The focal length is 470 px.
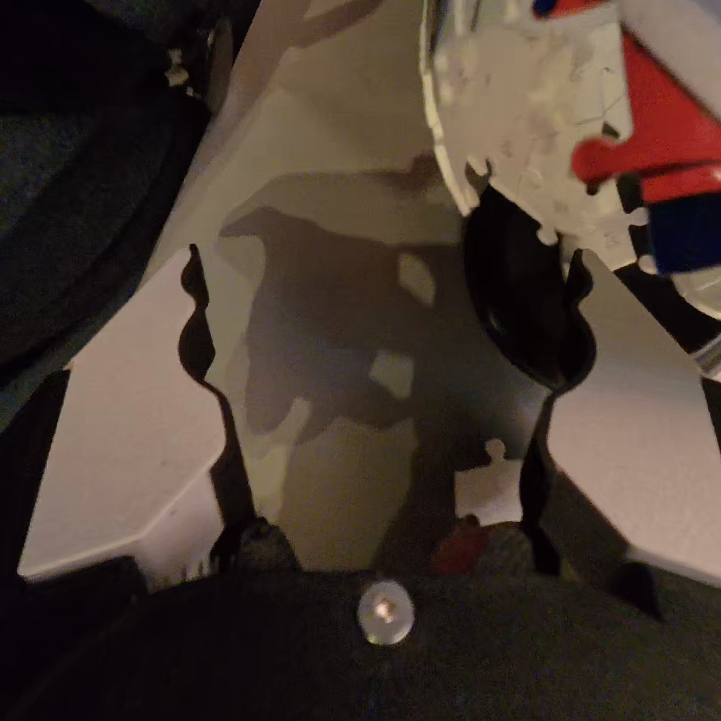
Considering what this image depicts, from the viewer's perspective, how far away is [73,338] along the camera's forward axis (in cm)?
18.4

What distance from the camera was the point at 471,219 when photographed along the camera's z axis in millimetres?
144

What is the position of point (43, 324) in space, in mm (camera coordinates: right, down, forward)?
(-102, -15, 158)

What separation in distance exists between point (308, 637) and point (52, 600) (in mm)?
31

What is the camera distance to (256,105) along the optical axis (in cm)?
16.1

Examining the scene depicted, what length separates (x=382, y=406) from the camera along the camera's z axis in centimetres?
15.0

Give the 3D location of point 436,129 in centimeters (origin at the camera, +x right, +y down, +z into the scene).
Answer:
(1.3, -4.1, 7.5)

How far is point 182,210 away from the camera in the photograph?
16.1 centimetres

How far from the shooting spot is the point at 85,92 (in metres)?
0.11

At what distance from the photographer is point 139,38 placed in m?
0.11

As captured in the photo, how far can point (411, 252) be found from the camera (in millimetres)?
152

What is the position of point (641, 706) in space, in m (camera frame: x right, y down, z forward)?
(0.026, 0.031, 0.048)

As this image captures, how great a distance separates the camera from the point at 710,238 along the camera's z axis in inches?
1.76
